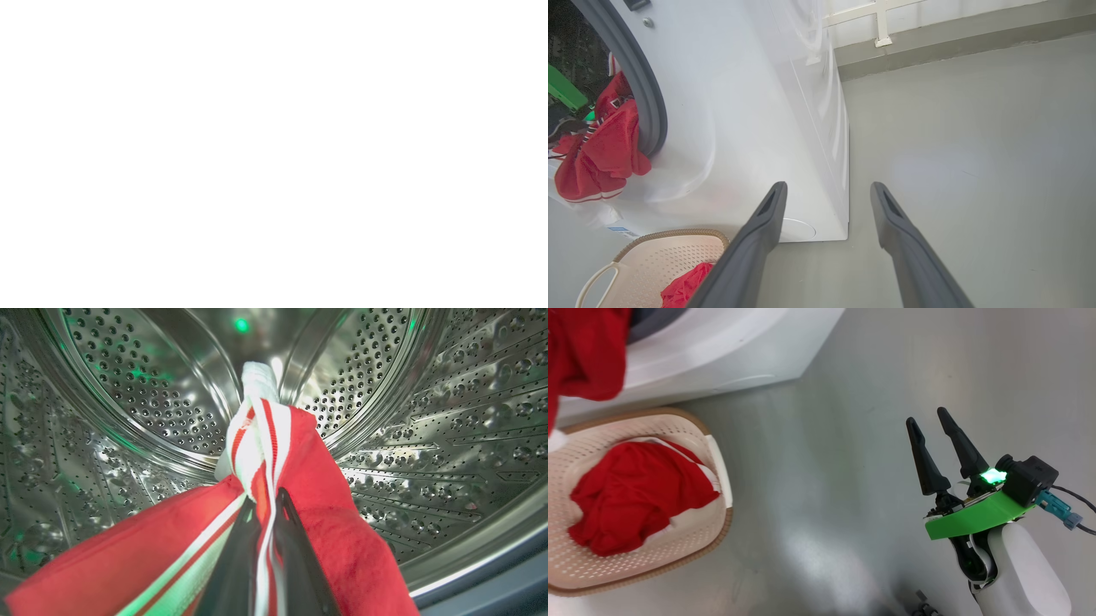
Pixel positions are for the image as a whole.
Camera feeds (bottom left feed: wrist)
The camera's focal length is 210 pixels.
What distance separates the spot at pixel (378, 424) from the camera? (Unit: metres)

Maybe 0.303 metres.

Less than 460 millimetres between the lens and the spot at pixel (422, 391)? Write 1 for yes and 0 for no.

1

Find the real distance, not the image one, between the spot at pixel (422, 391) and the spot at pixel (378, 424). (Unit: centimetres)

Just about 6.7 centimetres.

